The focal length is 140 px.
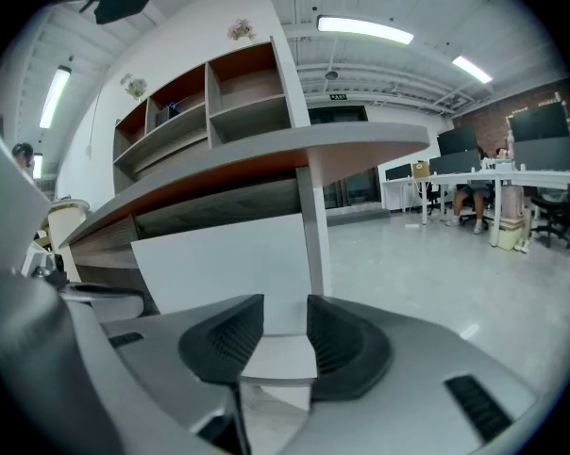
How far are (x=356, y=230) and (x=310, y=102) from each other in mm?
2700

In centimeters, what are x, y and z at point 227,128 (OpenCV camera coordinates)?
(-20.4, -35.5, 42.7)

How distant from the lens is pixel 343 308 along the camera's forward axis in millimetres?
80

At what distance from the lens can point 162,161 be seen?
511 mm

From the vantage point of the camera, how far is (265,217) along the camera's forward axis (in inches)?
5.18

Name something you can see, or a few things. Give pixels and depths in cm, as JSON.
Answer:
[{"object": "worktop", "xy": [360, 142], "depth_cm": 6.2}, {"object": "white drawer", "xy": [228, 265], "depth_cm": 12.2}]

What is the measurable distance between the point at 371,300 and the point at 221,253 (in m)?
1.067

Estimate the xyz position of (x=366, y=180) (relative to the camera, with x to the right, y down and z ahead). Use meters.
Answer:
(1.811, -1.042, 2.817)

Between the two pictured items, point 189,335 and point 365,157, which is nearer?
point 189,335

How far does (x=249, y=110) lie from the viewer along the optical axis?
357 millimetres

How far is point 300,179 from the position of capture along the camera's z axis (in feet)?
0.344

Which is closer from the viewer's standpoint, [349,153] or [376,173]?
[349,153]

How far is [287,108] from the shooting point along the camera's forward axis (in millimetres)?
377

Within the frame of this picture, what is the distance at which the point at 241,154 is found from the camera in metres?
0.065

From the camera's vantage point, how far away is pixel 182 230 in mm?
142

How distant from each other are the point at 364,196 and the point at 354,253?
6.462 ft

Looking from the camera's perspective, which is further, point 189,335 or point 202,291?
point 202,291

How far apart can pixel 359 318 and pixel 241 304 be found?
0.071 meters
